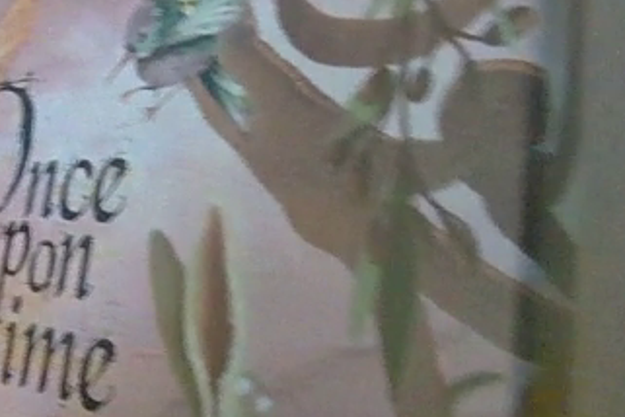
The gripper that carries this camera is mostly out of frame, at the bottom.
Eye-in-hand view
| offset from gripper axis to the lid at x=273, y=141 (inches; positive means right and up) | [-0.3, 1.0] |
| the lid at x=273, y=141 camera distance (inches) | 4.1 |
